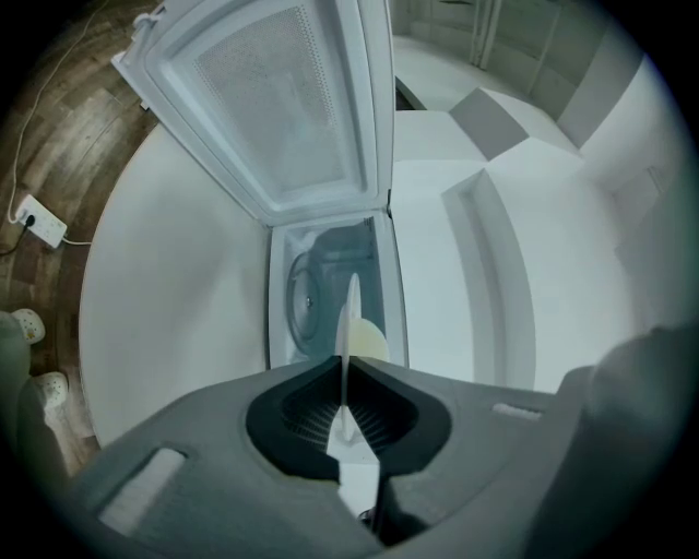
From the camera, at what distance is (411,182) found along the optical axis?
1.925 ft

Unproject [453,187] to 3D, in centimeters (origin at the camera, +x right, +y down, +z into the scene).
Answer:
(46.5, -39.2, 59.3)

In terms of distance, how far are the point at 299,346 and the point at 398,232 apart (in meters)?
0.552

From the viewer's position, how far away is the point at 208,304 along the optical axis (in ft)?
0.608

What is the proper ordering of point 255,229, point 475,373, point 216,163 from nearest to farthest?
point 216,163, point 255,229, point 475,373

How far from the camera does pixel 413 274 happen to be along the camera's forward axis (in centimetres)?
59.5

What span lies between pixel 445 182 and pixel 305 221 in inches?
24.69

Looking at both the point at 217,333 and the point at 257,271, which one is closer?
the point at 217,333

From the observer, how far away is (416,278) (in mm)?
589

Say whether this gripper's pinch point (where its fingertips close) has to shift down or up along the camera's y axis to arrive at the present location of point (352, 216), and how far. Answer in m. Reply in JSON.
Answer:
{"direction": "up", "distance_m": 0.165}

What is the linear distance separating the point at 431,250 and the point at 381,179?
48.0cm

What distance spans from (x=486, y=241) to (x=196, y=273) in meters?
0.897

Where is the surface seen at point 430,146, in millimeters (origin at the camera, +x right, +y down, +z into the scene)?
(319, -497, 491)

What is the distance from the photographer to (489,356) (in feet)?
1.569

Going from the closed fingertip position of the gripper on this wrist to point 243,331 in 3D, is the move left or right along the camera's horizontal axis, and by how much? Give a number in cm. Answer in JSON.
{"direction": "left", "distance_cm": 18.2}

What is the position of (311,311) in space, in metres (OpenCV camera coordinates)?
(-0.091, 0.090, 0.413)

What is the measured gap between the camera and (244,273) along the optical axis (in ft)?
0.849

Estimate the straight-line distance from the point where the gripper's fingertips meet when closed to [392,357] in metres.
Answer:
0.157

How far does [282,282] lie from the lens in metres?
0.294

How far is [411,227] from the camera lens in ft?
2.086

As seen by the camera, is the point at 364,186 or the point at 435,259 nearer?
the point at 364,186

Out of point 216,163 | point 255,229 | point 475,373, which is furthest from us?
point 475,373

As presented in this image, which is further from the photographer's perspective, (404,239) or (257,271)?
(404,239)

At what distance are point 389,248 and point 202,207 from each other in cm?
29.4

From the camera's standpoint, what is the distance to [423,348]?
0.532 metres

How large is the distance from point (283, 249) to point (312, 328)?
21.4cm

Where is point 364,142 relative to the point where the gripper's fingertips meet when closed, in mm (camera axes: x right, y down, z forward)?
(12, -213, 52)
